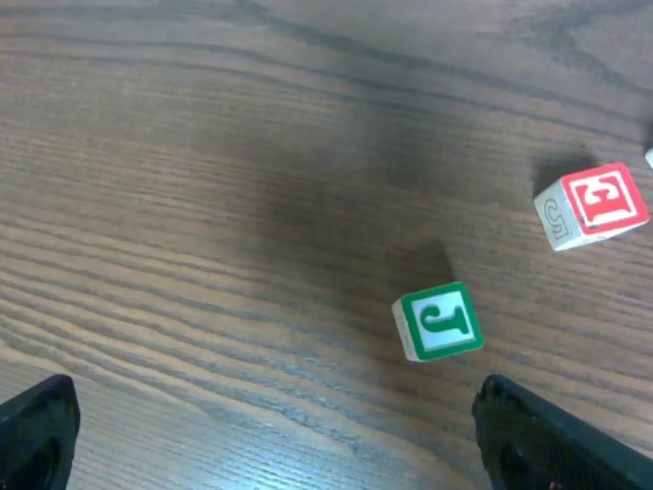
If the red-lettered block at (591, 208) stays put, which way does the green block at (434, 312) go to reach it, right or left?
Right
Suppose the gripper extends 50 mm forward. Do the fingertips end up beyond the point level with the red-lettered block at (591, 208)?
No
If the robot picked up the green block at (434, 312), which way would it have to carry it in the image to reach the red-lettered block at (591, 208), down or up?
Up
